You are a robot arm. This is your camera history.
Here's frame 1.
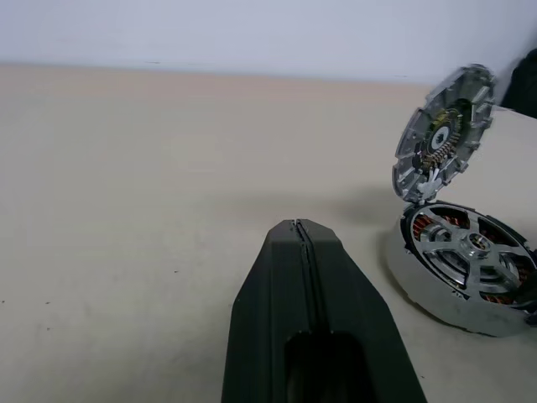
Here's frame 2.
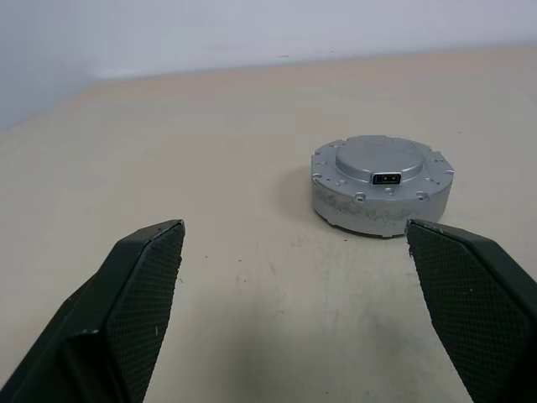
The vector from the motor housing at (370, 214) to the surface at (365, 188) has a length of 14 millimetres.
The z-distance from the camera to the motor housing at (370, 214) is 178 millimetres.
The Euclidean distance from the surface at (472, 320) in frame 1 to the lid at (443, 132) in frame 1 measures 110 millimetres.
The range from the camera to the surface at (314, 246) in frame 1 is 75 millimetres.
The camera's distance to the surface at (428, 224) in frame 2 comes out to 94 millimetres.
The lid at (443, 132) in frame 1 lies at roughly 203 millimetres from the camera.
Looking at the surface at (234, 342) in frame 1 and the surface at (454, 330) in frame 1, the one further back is the surface at (454, 330) in frame 1.
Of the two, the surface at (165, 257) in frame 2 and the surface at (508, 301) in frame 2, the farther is the surface at (165, 257) in frame 2.
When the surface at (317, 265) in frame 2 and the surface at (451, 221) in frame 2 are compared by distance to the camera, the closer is the surface at (317, 265) in frame 2.
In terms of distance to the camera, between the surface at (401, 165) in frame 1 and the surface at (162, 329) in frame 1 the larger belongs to the surface at (401, 165) in frame 1.
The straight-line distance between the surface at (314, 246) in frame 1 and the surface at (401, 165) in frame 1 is 148 millimetres.
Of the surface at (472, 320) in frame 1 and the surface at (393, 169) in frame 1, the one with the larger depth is the surface at (393, 169) in frame 1.
